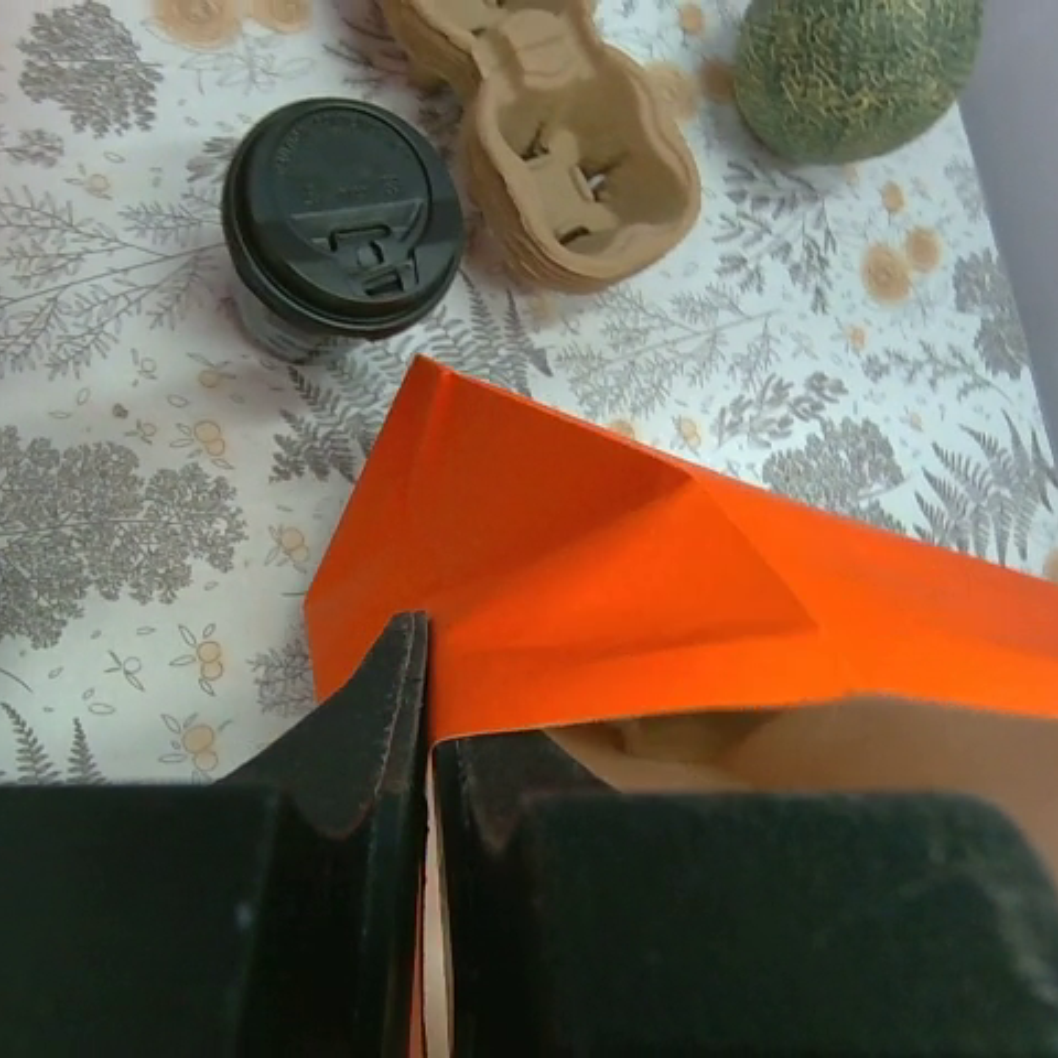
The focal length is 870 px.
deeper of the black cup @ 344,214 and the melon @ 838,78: The melon
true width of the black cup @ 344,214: 8.6 centimeters
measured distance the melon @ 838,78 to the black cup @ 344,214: 28.6 centimeters
